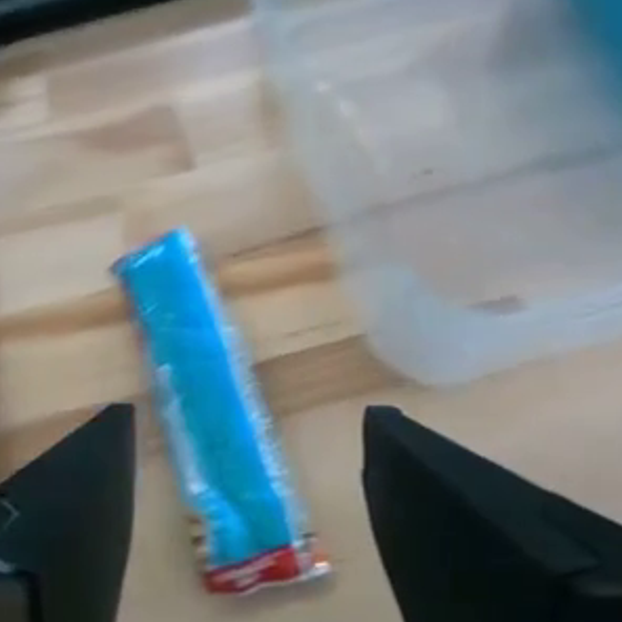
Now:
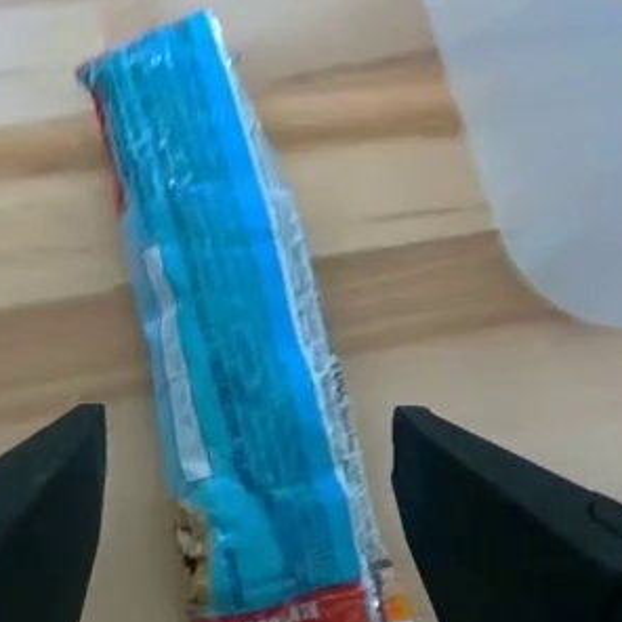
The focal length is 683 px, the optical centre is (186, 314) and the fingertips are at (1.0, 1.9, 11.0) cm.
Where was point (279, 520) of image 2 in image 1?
[245, 512]
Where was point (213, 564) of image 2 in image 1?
[209, 539]
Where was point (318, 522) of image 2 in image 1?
[266, 511]
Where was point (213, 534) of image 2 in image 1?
[209, 523]
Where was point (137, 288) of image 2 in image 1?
[154, 391]
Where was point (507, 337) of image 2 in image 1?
[378, 396]
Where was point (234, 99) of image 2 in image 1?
[199, 280]
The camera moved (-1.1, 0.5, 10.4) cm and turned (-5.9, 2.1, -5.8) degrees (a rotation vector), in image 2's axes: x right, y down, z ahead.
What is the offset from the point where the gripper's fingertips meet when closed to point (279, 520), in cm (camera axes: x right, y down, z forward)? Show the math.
In image 1: (245, 512)
Lens distortion: small
Corrected for the turn = (245, 512) rotated by (5.9, -2.1, 5.8) degrees = (202, 441)
Shift in y = 441 - 520 = -79 px
Pixels from centre = 441 - 314 = 127 px
Depth = (focal length * move down - pixels from centre * move ahead) / shift = (683 * 0.5 - 127 * 10.4) / (-79) = (341.5 - 1320.8) / (-79) = -979.3 / (-79) = 12.4 cm
Right of the camera = (x - centre x) * depth / focal length = (279 - 186) * 12.4 / 683 = 1.7 cm
Down from the camera = (y - centre y) * depth / focal length = (520 - 314) * 12.4 / 683 = 3.7 cm
From the fingertips = (right, down, depth) - fingertips = (1.7, 3.7, 12.4) - (1.0, 1.9, 11.0) = (0.7, 1.8, 1.4) cm
Between the fingers? no
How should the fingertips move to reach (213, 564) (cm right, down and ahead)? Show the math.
In image 1: (209, 539)
Lens distortion: small
Corrected for the turn = (209, 539) rotated by (5.9, -2.1, 5.8) degrees = (165, 463)
Shift in y = 463 - 564 = -101 px
Pixels from centre = 463 - 314 = 149 px
Depth = (focal length * move down - pixels from centre * move ahead) / shift = (683 * 0.5 - 149 * 10.4) / (-101) = (341.5 - 1549.6) / (-101) = -1208.1 / (-101) = 12.0 cm
Right of the camera = (x - centre x) * depth / focal length = (213 - 186) * 12.0 / 683 = 0.5 cm
Down from the camera = (y - centre y) * depth / focal length = (564 - 314) * 12.0 / 683 = 4.4 cm
From the fingertips = (right, down, depth) - fingertips = (0.5, 4.4, 12.0) - (1.0, 1.9, 11.0) = (-0.5, 2.5, 1.0) cm
Between the fingers? no
